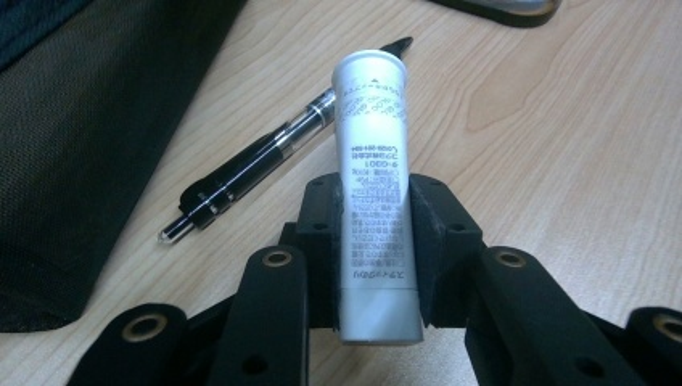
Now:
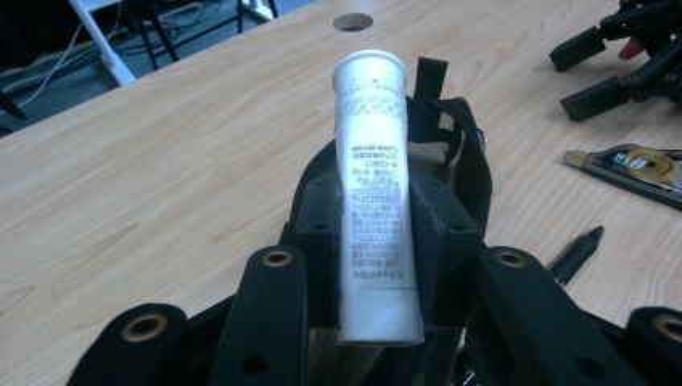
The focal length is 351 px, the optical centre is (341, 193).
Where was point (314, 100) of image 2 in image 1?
out of view
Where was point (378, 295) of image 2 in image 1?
moved
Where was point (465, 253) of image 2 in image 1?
on the gripper
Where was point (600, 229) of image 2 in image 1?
[407, 39]
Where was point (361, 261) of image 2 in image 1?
moved
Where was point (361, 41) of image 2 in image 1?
out of view
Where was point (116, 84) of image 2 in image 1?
out of view
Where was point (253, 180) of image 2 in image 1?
out of view
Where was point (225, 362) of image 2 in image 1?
on the gripper
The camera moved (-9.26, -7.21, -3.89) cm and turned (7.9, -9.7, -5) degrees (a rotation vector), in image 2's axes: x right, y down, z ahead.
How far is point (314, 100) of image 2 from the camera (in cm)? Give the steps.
Same point in image 1: out of view, so can't triangulate
Estimated depth ≈ 33.4 cm
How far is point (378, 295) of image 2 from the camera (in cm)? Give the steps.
Same point in image 1: it moved, so can't triangulate
Estimated depth ≈ 8.9 cm
